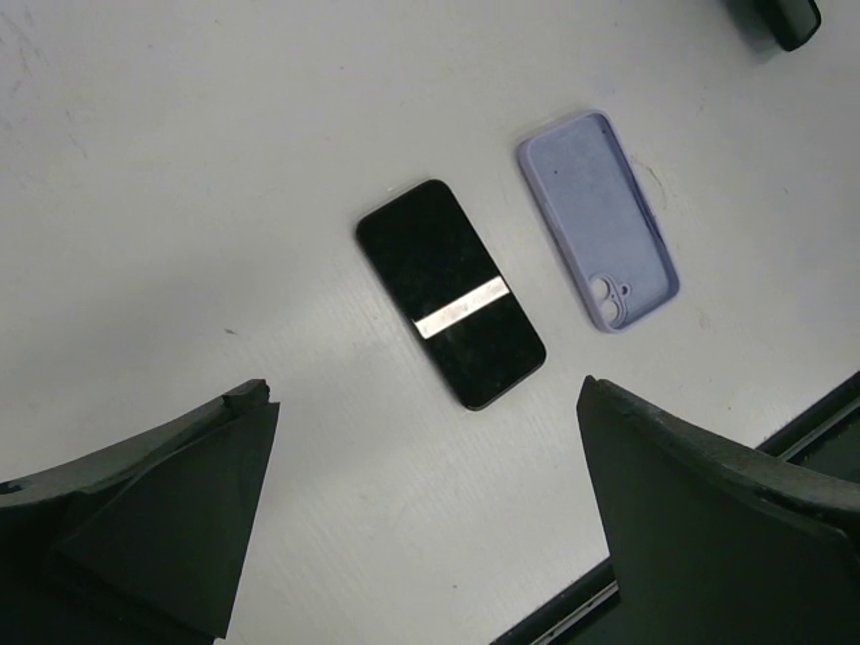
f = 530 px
How much further along its pointing direction must the tool tip go to reach the level of the pale lilac soft-plastic phone case seen at (578, 171) in inches? 9.7 inches
You're trying to reach the pale lilac soft-plastic phone case seen at (578, 171). Move left or right? right
